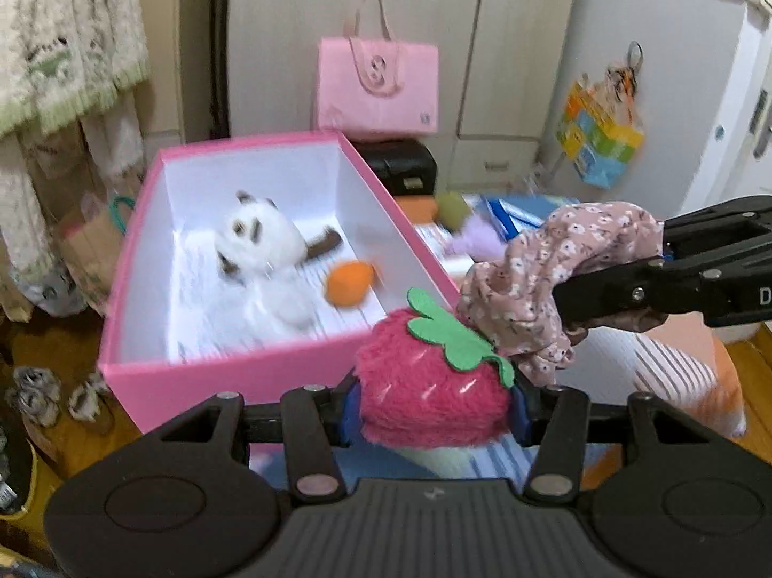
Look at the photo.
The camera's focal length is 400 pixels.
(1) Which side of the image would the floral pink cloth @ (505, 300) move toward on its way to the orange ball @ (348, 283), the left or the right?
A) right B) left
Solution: B
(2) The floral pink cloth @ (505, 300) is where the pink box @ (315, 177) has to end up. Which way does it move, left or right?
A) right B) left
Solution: A
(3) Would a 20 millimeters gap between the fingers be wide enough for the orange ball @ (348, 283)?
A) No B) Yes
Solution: A
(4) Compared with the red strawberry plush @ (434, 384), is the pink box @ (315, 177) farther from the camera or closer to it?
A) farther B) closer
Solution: A
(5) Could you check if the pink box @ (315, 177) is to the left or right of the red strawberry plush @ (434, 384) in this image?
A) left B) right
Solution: A
